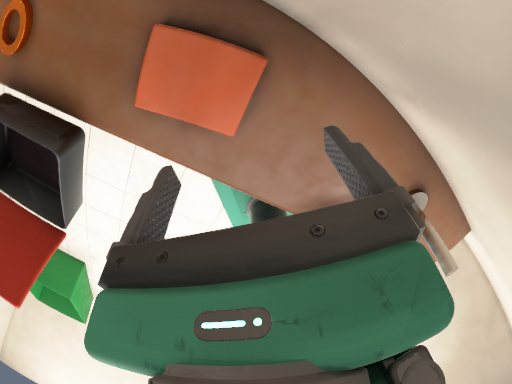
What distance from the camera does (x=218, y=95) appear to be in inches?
5.87

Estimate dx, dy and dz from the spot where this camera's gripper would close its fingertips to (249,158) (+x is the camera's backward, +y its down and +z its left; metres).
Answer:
(-0.053, -0.007, 0.000)

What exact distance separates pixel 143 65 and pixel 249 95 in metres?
0.086

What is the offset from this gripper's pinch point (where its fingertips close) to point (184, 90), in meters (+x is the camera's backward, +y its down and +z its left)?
(0.006, -0.051, 0.048)

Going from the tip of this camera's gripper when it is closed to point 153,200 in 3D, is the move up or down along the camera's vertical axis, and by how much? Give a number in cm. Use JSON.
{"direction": "down", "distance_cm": 3.0}

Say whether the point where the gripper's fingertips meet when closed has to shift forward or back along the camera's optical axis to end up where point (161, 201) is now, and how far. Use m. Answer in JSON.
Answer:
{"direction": "back", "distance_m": 0.024}

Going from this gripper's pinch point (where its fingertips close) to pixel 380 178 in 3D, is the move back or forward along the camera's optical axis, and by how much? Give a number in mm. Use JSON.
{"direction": "back", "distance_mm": 65}

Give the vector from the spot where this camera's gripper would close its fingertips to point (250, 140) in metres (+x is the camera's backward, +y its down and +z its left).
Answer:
(-0.041, -0.022, -0.001)

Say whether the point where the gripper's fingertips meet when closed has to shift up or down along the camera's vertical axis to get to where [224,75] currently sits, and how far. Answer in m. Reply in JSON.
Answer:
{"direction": "up", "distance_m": 0.059}

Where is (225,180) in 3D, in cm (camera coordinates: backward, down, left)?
(-21.8, -1.2, 3.1)

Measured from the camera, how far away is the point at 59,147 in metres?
0.132

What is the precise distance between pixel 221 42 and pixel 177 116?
0.219 feet

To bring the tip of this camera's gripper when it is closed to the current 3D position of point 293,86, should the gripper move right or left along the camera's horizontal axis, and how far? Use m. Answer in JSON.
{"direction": "right", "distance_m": 0.037}

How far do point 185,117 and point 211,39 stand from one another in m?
0.064

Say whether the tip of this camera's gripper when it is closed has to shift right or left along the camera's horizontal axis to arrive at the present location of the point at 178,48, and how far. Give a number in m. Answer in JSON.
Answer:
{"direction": "left", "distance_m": 0.049}

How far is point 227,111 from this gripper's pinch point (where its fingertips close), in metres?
0.041

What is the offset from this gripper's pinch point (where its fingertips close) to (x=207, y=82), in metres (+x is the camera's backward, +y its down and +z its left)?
(0.008, -0.055, 0.030)

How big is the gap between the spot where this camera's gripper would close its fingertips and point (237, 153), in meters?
0.051

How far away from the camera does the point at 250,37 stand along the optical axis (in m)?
0.135

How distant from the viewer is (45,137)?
0.125 metres
